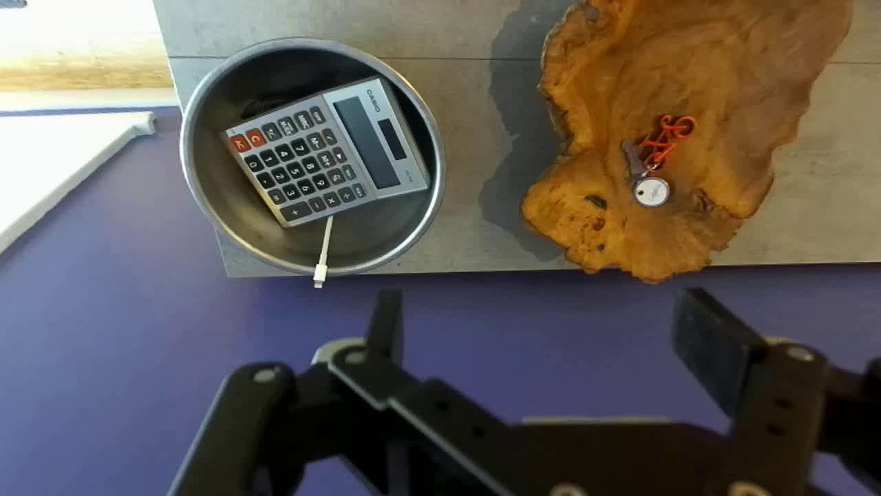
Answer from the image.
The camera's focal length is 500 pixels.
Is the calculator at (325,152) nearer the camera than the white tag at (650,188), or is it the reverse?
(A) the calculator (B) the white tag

A

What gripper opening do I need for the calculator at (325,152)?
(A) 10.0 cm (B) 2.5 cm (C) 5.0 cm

A

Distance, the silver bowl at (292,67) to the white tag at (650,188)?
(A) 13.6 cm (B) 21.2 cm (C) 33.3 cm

C

